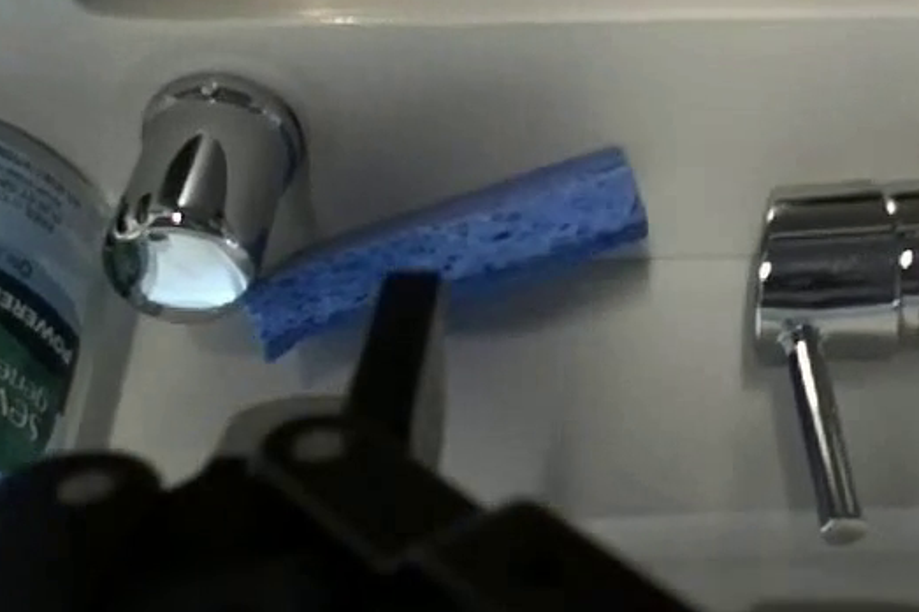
Seen from the camera, the blue sponge lies at a depth of 342 millimeters.
Measured end to end, the chrome cap is approximately 72 millimeters.
A gripper closing on the chrome cap needs an opening of about 40 millimeters.
